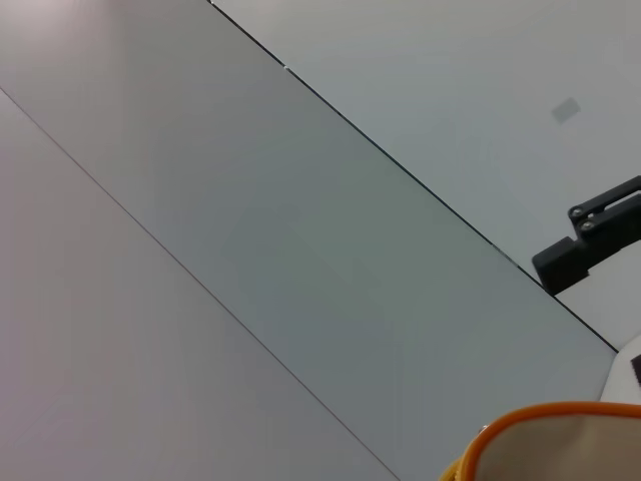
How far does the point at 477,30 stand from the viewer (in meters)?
0.746

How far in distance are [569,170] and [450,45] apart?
0.705ft

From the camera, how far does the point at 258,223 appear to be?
0.675 m

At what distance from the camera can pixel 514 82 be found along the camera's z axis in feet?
2.463

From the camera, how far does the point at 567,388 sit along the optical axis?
2.396 ft

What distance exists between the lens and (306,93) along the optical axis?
849 millimetres

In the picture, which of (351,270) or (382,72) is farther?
(382,72)

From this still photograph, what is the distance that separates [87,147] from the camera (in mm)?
632

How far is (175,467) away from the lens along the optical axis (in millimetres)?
478

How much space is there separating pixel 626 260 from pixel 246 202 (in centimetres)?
47.8

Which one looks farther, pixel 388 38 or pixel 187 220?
pixel 388 38

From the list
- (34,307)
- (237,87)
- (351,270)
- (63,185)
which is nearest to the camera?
(34,307)

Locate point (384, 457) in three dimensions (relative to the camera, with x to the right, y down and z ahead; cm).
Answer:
(6.5, 19.8, 56.7)

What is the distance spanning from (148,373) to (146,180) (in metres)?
0.219

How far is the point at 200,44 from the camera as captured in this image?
0.812 meters

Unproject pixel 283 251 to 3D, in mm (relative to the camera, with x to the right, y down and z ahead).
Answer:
(-33, 8, 669)

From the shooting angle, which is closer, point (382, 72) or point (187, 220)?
point (187, 220)

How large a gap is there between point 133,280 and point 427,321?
331mm

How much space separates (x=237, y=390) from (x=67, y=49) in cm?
44.0

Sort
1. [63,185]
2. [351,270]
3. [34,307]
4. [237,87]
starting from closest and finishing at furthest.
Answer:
[34,307] → [63,185] → [351,270] → [237,87]

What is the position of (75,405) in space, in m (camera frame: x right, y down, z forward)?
(-0.183, 0.125, 0.473)

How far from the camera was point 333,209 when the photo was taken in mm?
744

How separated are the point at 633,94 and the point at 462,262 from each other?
27.4cm
